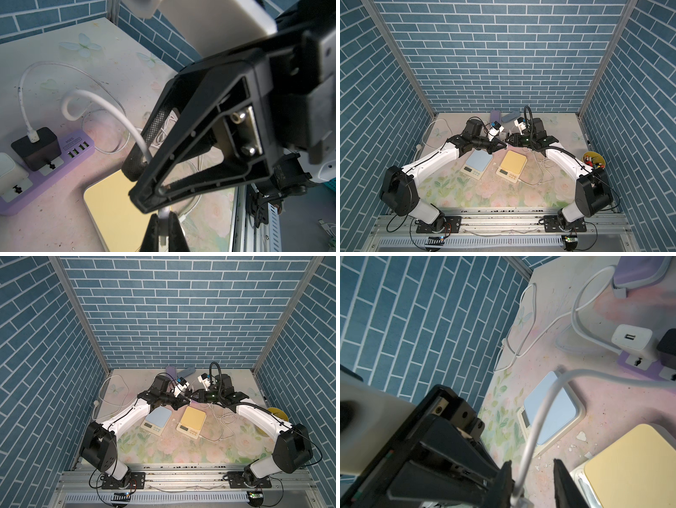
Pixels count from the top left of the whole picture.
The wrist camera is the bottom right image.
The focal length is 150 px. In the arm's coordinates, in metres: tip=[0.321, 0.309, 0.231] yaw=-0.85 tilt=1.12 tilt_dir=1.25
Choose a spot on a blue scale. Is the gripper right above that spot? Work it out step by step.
Blue scale: at (563, 409)
Spot straight below the gripper: (530, 466)
Gap right in the image ≈ -0.094 m (measured parallel to the ground, though from here the point appears right of the landing spot)
Gap up in the image ≈ 0.087 m
Image right, in the arm's axes = (cos(yaw), sin(yaw)) = (cos(-0.85), sin(-0.85)) = (0.660, -0.751)
Image up, in the arm's axes = (-sin(yaw), cos(yaw)) = (0.751, 0.660)
Move = gap right × image right + gap up × image up = -0.094 × (0.660, -0.751) + 0.087 × (0.751, 0.660) = (0.003, 0.128) m
Goal = tip + move = (0.321, 0.309) + (0.003, 0.128) = (0.324, 0.437) m
Distance to move = √(0.003² + 0.128²) = 0.128 m
Lined up (within 0.02 m)? 0.128 ≥ 0.02, so no
